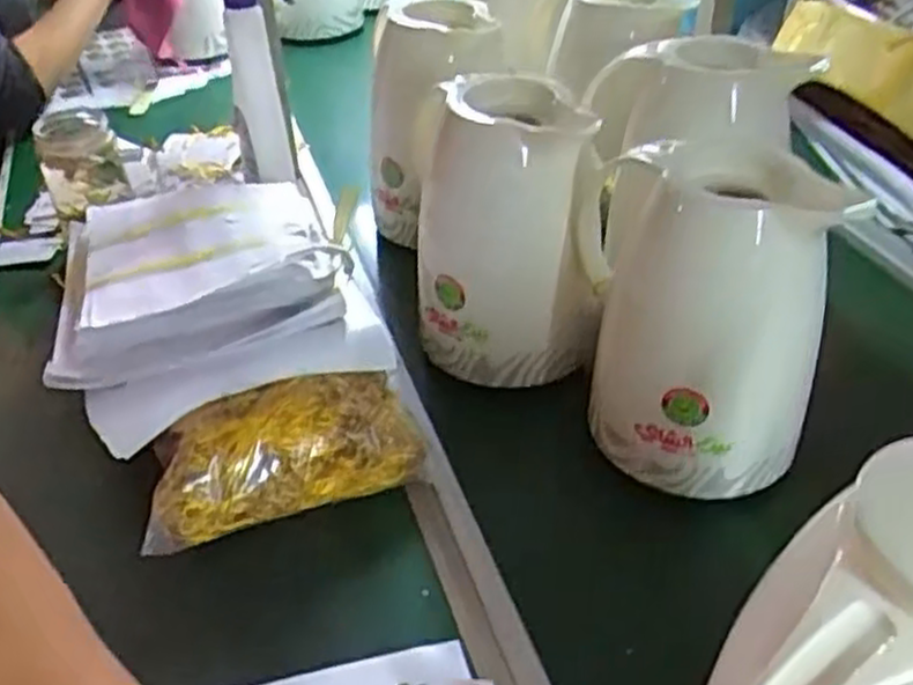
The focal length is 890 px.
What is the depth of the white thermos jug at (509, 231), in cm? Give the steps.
Opposite edges: (509, 73), (509, 388)
True size ~ 25.6 cm
Size in the image = 388 - 73 = 315 px
Distance from the camera = focal length * true size / size in the image = 890 * 25.6 / 315 = 72.3 cm
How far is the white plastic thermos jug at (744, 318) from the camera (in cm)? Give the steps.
Opposite edges: (733, 137), (733, 499)
True size ~ 26.0 cm
Size in the image = 499 - 137 = 362 px
Distance from the camera = focal length * true size / size in the image = 890 * 26.0 / 362 = 63.9 cm
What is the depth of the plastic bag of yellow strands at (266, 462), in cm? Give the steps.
Opposite edges: (146, 526), (423, 444)
True size ~ 20.8 cm
Size in the image = sqrt((423 - 146)**2 + (526 - 444)**2) = 289 px
Distance from the camera = focal length * true size / size in the image = 890 * 20.8 / 289 = 64.1 cm
